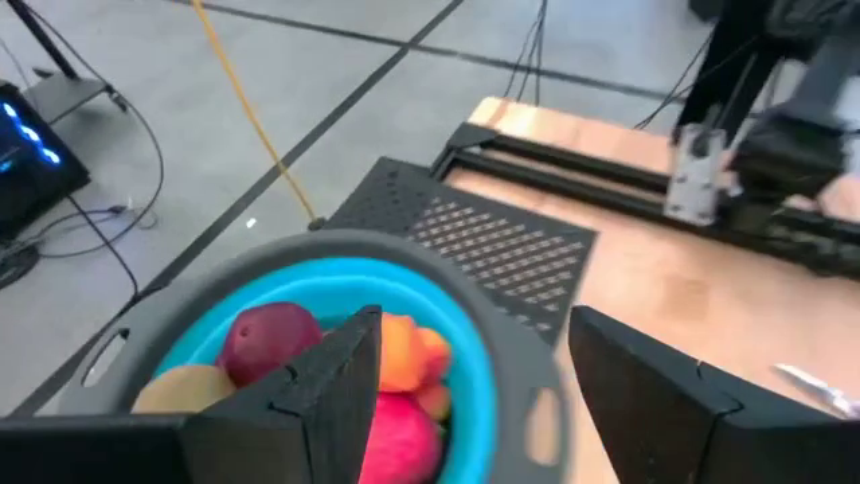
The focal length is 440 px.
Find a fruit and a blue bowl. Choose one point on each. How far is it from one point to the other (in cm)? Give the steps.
Fruit: at (276, 331), depth ≈ 20.7 cm
Blue bowl: at (336, 284), depth ≈ 27.6 cm
Difference across the image ≈ 2.1 cm
Depth difference = 27.6 - 20.7 = 6.9 cm
Distance = √(difference across the image² + depth difference²) = √(2.1² + 6.9²) = 7.2 cm
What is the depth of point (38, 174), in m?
1.855
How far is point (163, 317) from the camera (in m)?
0.234
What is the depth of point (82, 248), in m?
1.753
